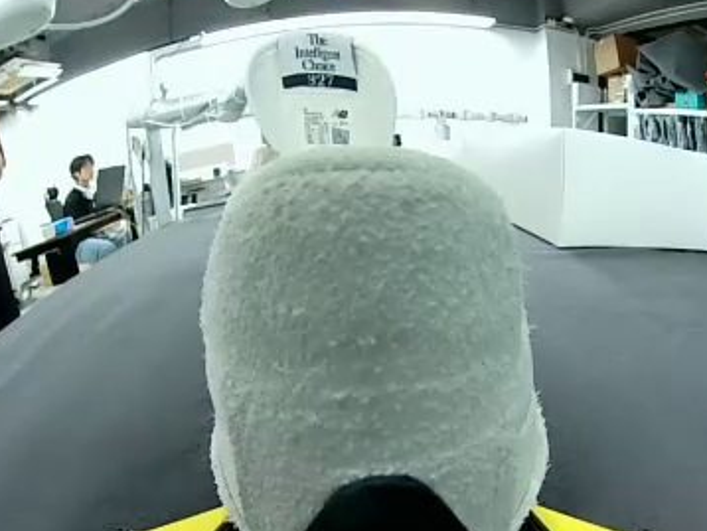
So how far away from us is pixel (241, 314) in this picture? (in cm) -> Depth: 6.5 cm.
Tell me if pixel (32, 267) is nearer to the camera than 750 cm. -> yep
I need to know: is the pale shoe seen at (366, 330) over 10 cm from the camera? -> nope
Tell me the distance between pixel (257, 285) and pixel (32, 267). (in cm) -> Best guess: 552.4 cm.
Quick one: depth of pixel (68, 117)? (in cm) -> Depth: 421.3 cm.
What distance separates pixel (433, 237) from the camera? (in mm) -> Looks like 64 mm.
